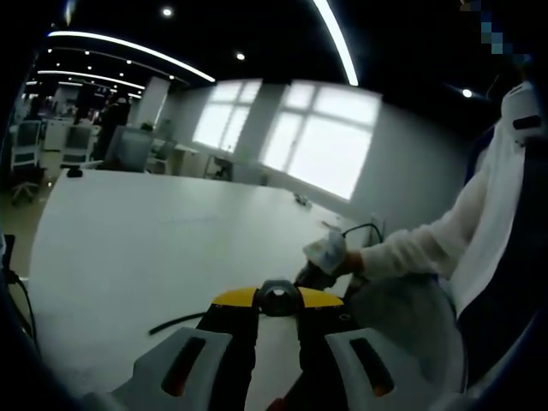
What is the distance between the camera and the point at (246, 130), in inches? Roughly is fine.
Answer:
About 129 inches.
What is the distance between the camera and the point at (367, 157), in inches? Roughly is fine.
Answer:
About 89 inches.
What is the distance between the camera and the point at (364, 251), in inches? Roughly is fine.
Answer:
About 14 inches.
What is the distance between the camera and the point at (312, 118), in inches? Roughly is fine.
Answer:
About 104 inches.
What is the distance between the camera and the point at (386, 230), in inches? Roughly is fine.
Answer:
About 85 inches.
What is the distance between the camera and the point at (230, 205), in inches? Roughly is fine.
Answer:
About 38 inches.
